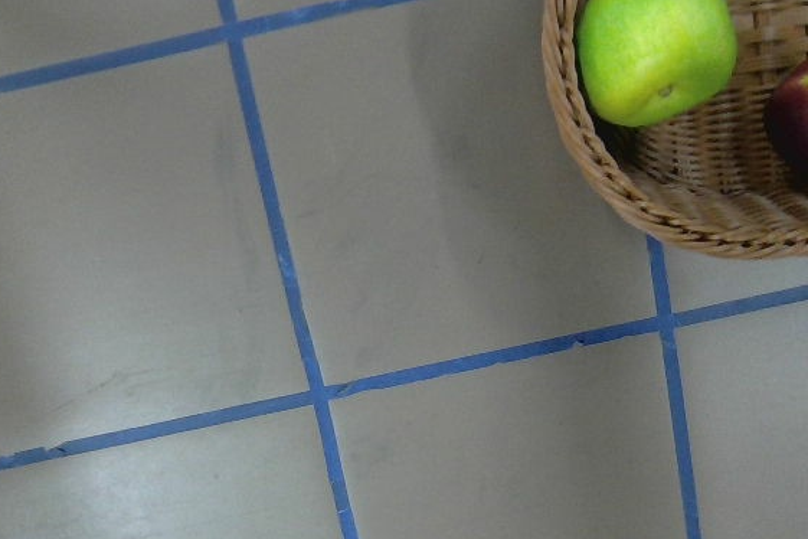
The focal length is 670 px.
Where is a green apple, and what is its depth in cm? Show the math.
Location: (653, 45)
Endpoints: (576, 51), (736, 51)
Size in the image = 736 - 576 = 160 px
Real size: about 8.2 cm
Distance from the camera = focal length * real size / size in the image = 670 * 8.2 / 160 = 34.3 cm
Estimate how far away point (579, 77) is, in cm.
37.2
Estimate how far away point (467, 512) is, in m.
0.461
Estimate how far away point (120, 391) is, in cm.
44.2
